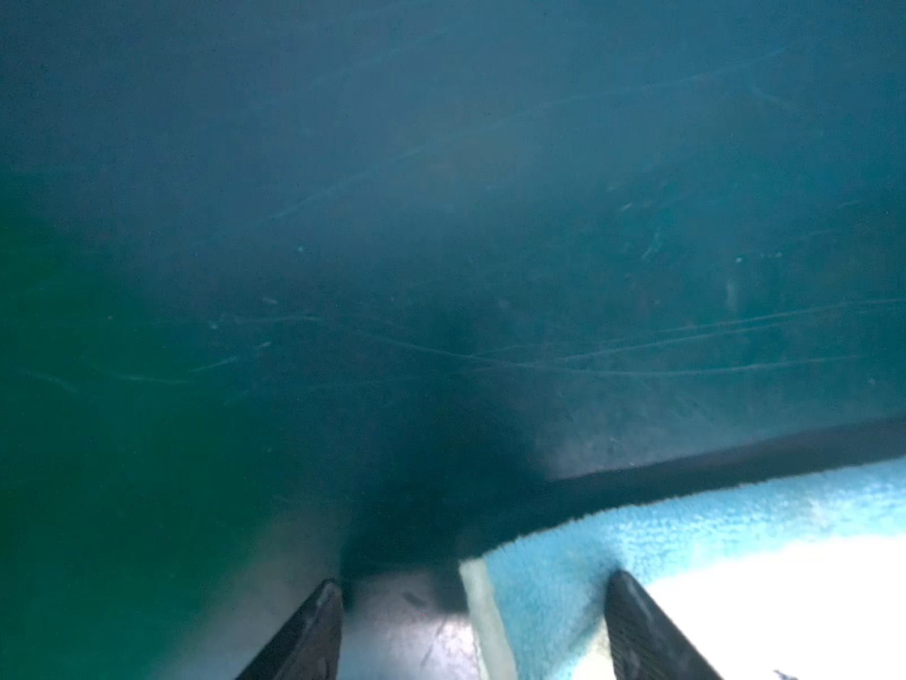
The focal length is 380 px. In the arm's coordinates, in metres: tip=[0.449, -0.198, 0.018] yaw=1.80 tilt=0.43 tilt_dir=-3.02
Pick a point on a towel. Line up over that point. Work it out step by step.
Towel: at (851, 572)
Going straight down, the gripper lands at: (469, 571)
Error right in the picture ≈ 0.103 m
Error up in the picture ≈ -0.002 m
Picture right, in the arm's axes = (cos(yaw), sin(yaw)) = (cos(1.80), sin(1.80)) = (-0.227, 0.974)
Picture up, in the arm's axes = (-sin(yaw), cos(yaw)) = (-0.974, -0.227)
Move = error right * picture right + error up * picture up = 0.103 * (-0.227, 0.974) + (-0.002) * (-0.974, -0.227) = (-0.021, 0.101) m
New position = tip + move = (0.449, -0.198) + (-0.021, 0.101) = (0.428, -0.097) m
Length of the move = sqrt((-0.021)^2 + 0.101^2) = 0.103 m
Lined up to begin with (within 0.02 m)? 0.103 >= 0.02, so no
